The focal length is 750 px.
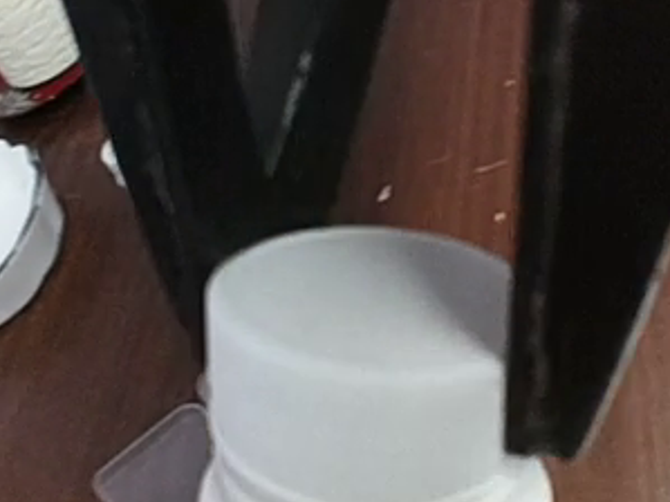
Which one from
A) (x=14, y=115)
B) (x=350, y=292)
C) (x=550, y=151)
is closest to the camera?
(x=550, y=151)

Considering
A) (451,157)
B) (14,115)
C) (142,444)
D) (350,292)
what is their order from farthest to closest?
1. (14,115)
2. (451,157)
3. (142,444)
4. (350,292)

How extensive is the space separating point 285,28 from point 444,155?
1.050 ft

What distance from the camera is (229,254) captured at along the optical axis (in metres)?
0.073

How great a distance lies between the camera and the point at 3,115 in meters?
0.543

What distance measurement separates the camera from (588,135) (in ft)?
0.114

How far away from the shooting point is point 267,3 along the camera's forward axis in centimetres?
8.1

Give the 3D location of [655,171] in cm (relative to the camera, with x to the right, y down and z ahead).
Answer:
(1.6, -0.4, 3.5)

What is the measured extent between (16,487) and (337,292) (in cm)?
38.8

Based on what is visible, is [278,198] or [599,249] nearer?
[599,249]

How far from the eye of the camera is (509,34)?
0.422 m

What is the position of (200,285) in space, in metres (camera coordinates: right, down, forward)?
(-0.013, 0.003, 0.071)

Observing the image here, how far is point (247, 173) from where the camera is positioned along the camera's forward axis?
7.3 centimetres

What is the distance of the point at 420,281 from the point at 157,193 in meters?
0.024

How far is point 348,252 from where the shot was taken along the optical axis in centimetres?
6.6

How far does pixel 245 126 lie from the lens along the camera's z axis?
7.1cm

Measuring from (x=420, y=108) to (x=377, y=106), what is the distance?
2.7 cm

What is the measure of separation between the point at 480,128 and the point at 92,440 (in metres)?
0.265

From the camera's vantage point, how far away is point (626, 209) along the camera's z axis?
3.7cm

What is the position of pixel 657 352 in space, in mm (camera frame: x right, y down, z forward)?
(136, 45, 299)

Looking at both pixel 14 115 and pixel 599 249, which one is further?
pixel 14 115

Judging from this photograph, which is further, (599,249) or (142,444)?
(142,444)
